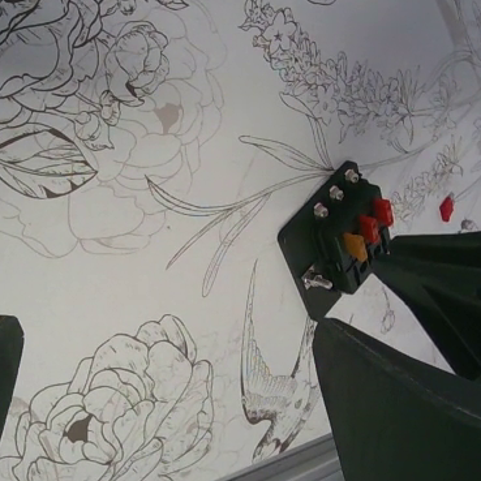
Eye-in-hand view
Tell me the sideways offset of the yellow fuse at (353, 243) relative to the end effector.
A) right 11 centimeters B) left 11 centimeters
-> A) right 11 centimeters
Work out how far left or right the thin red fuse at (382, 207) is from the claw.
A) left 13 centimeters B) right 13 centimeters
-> B) right 13 centimeters
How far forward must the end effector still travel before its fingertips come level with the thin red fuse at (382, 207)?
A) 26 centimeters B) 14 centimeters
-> B) 14 centimeters
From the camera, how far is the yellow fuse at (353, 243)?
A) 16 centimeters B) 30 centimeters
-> B) 30 centimeters
